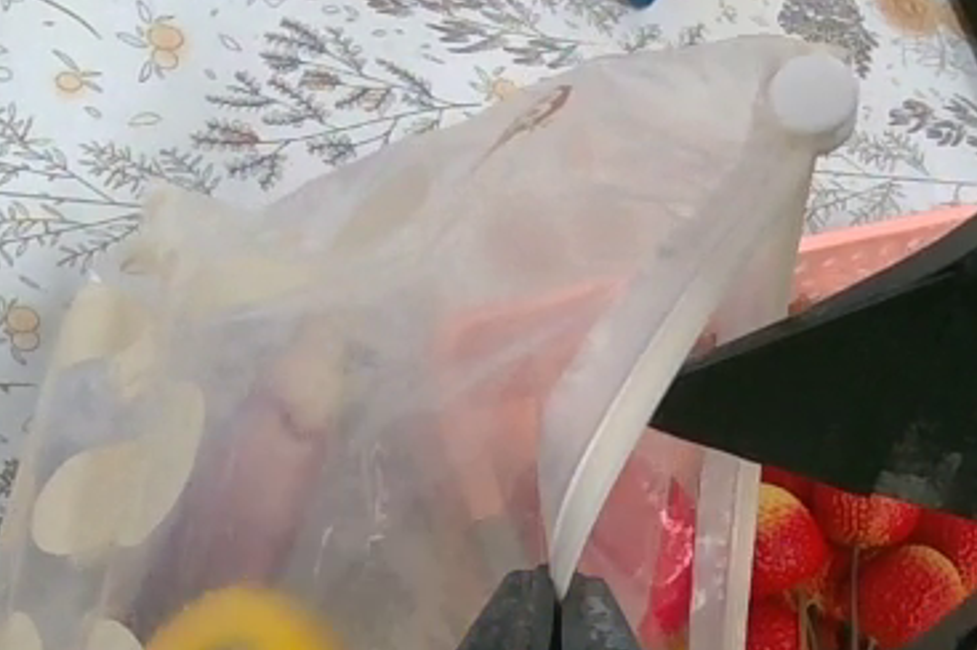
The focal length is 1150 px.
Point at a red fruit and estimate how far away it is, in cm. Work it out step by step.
Pixel: (909, 579)
Edge pixels: (857, 619), (948, 562)
Span in pixels = √((948 − 857)² + (619 − 562)²) = 107 px
Real span ≈ 3.7 cm
Depth = focal length × real span ÷ span in pixels = 1150 × 3.7 ÷ 107 = 39.8 cm
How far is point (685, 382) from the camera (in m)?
0.235
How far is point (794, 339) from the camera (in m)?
0.217
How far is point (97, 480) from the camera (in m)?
0.344
